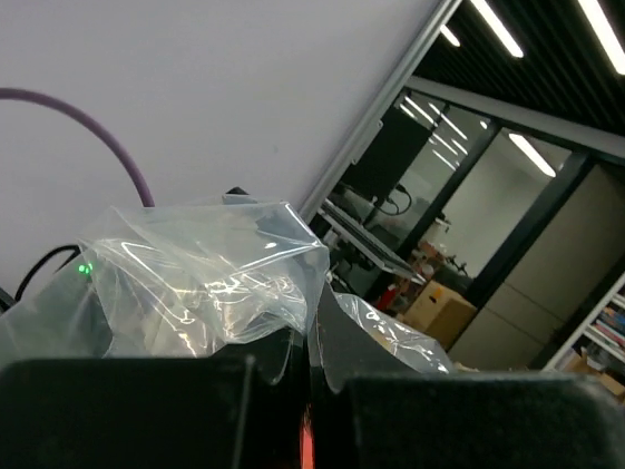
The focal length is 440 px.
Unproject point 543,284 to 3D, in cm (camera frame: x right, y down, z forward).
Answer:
(232.4, 50.4, 441.9)

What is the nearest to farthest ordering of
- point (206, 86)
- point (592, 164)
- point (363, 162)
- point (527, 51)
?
point (206, 86) → point (363, 162) → point (527, 51) → point (592, 164)

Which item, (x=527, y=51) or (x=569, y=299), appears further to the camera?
(x=569, y=299)

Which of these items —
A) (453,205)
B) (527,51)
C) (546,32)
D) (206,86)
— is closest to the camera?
(206,86)

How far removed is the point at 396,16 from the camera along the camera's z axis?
798 millimetres

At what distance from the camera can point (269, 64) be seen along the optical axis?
0.725 meters

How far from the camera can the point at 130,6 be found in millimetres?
595

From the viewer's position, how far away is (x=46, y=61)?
58.5 cm

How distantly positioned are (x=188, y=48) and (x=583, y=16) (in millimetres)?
3365

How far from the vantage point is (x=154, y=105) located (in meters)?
0.673

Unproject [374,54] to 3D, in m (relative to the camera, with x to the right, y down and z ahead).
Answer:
(0.118, -0.343, 0.819)

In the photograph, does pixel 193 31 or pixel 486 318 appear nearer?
pixel 193 31

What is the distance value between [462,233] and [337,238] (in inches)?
170.81

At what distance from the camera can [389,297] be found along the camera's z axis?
207.56 inches

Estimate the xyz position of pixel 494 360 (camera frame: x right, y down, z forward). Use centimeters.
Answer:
(184.6, 127.9, 446.7)

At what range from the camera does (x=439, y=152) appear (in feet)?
19.031

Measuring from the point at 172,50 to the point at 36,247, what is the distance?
388 millimetres

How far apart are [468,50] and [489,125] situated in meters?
1.148

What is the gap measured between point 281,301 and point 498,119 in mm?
5651

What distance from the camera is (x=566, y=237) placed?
439.3 centimetres

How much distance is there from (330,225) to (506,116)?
15.314ft

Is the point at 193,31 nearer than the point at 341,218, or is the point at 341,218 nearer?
the point at 193,31

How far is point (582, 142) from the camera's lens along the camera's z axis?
4.352 metres
